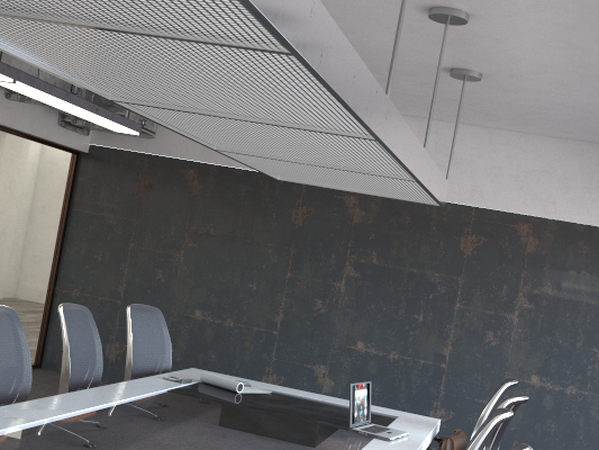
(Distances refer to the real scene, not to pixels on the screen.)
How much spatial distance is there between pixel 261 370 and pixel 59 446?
20.9 feet

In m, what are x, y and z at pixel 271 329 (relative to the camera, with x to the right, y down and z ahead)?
(-0.30, 1.10, 10.52)

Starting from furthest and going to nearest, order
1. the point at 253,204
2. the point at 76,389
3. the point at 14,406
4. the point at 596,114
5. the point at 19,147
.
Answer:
1. the point at 253,204
2. the point at 19,147
3. the point at 596,114
4. the point at 76,389
5. the point at 14,406

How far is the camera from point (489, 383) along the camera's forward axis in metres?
9.96

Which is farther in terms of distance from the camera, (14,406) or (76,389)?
(76,389)

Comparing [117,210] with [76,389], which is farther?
[117,210]

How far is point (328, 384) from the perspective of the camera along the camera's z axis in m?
10.3

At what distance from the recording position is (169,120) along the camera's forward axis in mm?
5442

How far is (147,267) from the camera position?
35.7ft

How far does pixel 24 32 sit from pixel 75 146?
746 cm

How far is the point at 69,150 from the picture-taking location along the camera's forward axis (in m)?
10.9

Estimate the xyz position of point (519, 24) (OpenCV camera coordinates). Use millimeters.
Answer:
(1347, -1225, 6109)

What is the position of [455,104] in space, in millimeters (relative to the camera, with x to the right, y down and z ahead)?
(1435, -1107, 9159)

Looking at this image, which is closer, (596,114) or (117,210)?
(596,114)

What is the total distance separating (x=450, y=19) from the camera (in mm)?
6137

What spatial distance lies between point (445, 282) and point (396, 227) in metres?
0.76

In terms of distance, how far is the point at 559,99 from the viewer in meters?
8.11

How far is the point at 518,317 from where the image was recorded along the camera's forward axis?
9943 mm

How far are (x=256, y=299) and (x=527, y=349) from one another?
2.86 metres

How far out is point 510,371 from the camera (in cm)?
992

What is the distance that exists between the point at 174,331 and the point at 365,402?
4984 millimetres

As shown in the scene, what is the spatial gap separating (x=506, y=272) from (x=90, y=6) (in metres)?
7.67

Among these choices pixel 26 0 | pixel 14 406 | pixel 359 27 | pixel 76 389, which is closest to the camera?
pixel 26 0
